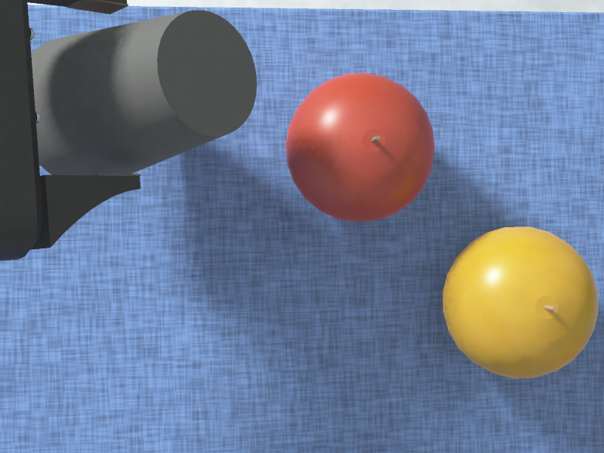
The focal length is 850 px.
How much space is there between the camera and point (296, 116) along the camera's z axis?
0.445 metres

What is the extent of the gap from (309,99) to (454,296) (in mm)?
128

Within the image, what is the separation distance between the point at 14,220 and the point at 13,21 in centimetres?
7.8

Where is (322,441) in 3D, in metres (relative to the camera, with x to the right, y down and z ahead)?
(0.012, 0.123, 0.490)

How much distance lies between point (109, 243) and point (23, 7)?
169 mm

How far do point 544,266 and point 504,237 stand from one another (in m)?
0.027

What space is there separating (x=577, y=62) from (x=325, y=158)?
0.613 ft

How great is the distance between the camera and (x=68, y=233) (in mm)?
475

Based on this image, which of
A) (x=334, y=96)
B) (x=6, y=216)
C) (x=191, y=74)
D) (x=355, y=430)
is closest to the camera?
(x=6, y=216)

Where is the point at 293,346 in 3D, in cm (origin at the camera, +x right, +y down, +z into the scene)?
(-0.5, 6.9, 48.9)

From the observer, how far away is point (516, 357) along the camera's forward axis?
43.6 centimetres

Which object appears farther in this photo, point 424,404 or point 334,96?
point 424,404

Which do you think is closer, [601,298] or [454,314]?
[454,314]

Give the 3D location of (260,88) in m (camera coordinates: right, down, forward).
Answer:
(-0.024, -0.079, 0.489)

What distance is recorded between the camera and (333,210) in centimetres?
44.4

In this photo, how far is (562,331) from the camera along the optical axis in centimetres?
43.1

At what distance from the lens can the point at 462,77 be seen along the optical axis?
50.3cm

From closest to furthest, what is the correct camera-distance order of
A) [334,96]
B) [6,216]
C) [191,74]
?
[6,216] → [191,74] → [334,96]

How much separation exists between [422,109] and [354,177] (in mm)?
56

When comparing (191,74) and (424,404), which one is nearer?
(191,74)

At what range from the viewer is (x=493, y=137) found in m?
0.505

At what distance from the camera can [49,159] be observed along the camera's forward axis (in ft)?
1.363

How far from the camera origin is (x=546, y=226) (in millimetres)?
508
